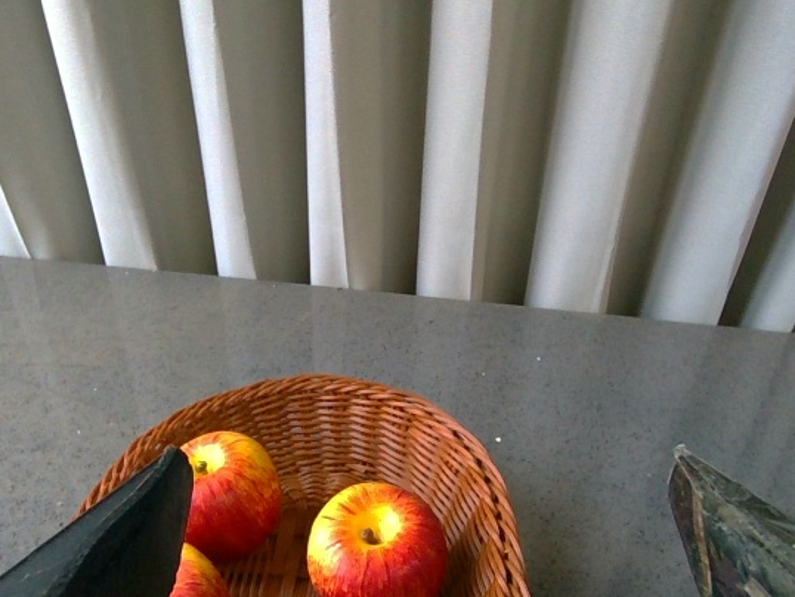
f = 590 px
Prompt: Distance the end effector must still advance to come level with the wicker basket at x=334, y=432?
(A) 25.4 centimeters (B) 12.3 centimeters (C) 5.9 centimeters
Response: (A)

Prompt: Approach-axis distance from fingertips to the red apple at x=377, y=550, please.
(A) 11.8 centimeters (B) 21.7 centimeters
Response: (A)

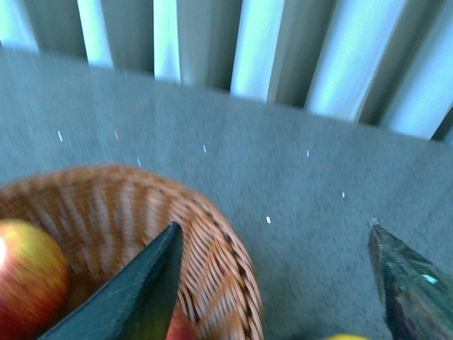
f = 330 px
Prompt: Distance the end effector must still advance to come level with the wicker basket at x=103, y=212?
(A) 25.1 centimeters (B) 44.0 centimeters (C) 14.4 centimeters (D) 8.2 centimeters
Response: (C)

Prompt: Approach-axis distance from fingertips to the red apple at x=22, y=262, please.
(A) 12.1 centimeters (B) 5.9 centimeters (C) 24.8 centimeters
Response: (B)

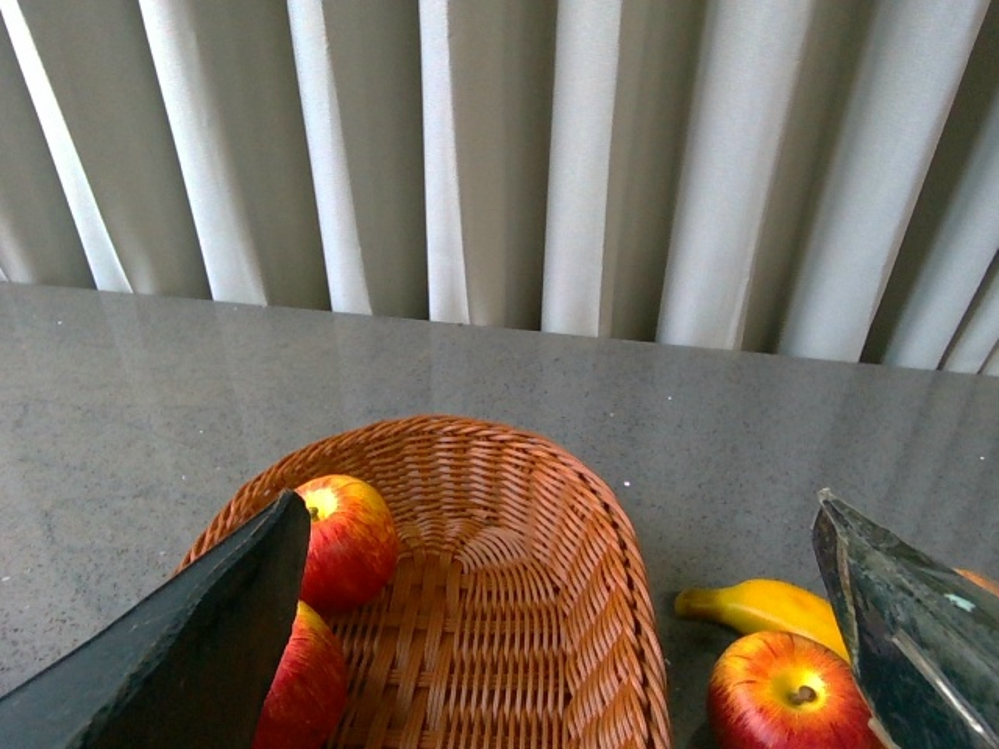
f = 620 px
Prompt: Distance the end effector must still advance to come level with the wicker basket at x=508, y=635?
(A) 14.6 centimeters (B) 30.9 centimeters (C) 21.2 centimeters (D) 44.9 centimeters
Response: (A)

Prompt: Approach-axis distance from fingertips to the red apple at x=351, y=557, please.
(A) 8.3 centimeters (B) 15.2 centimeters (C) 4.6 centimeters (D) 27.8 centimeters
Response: (B)

